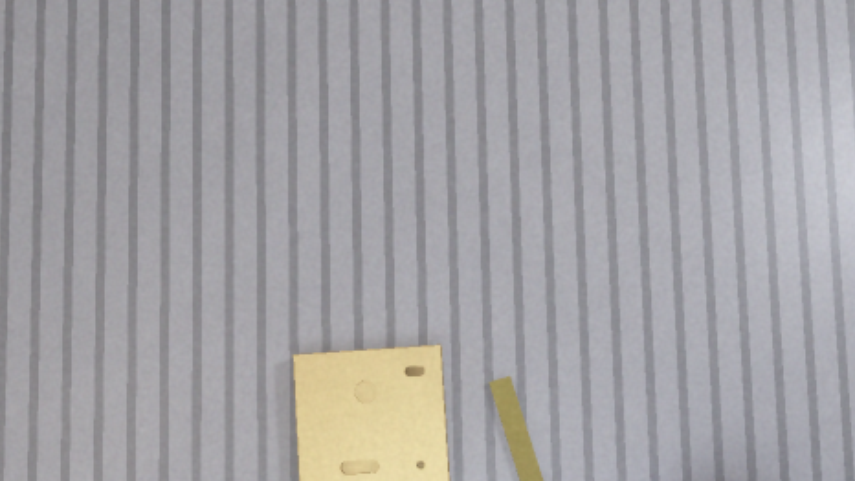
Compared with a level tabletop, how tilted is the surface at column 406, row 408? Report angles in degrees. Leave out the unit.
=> 0
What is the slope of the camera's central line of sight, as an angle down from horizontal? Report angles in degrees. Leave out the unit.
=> 81
